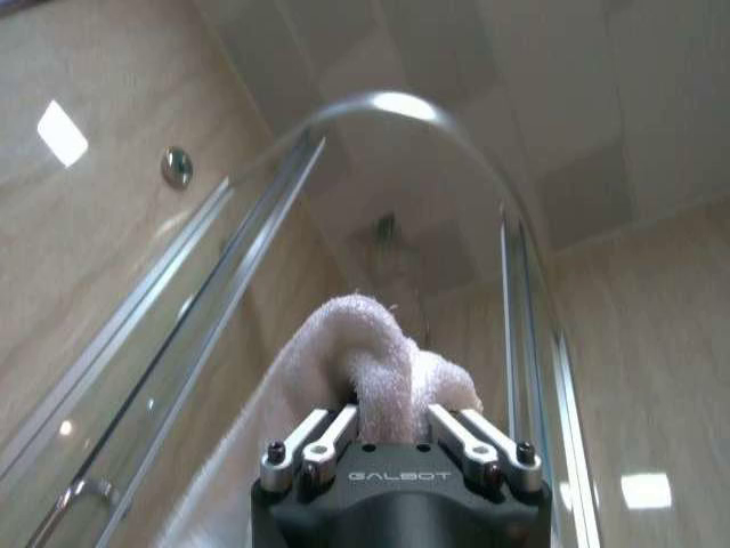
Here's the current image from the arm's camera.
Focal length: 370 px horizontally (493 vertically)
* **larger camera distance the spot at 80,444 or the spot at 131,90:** spot at 131,90
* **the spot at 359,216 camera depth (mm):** 1589
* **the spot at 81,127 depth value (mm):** 921
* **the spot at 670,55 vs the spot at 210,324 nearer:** spot at 210,324
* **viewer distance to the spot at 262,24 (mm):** 1313
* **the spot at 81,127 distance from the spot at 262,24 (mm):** 652
